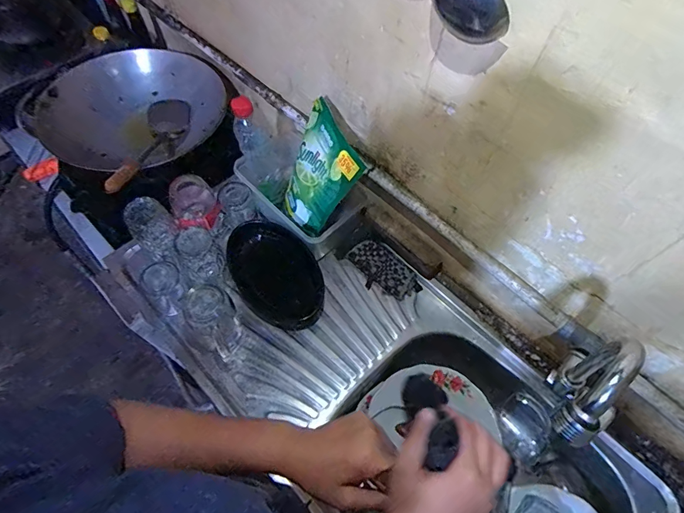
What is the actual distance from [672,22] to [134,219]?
704 mm

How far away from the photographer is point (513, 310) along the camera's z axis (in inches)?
27.45

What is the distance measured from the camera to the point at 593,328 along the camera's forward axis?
1.893ft

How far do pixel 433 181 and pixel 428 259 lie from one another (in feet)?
0.583

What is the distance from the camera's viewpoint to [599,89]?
0.393 metres

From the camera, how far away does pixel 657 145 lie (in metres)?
0.386

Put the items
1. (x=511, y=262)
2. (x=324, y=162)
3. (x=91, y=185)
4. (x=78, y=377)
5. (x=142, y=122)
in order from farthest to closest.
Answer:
1. (x=78, y=377)
2. (x=142, y=122)
3. (x=91, y=185)
4. (x=324, y=162)
5. (x=511, y=262)

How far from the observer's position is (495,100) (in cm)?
47.9

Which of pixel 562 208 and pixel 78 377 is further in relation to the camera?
pixel 78 377

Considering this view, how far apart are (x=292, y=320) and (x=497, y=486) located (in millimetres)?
450

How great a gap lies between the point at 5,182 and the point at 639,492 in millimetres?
2289

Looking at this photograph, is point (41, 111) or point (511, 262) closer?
point (511, 262)

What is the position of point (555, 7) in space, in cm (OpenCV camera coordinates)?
(19.5, -22.8, 37.7)

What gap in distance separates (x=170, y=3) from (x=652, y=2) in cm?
98.8

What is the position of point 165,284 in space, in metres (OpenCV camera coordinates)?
(-0.295, 0.047, 0.690)

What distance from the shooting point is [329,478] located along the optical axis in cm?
37.2

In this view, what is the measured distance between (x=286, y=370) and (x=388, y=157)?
39.9cm

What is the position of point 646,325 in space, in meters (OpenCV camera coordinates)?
(0.380, 0.086, 0.515)

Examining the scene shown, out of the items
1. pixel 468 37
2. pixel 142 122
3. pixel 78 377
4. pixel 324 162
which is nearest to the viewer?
pixel 468 37

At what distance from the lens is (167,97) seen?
100.8 cm

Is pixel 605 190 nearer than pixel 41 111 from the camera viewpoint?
Yes

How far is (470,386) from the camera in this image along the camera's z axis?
70.8 centimetres

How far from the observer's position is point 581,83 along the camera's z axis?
1.317 feet
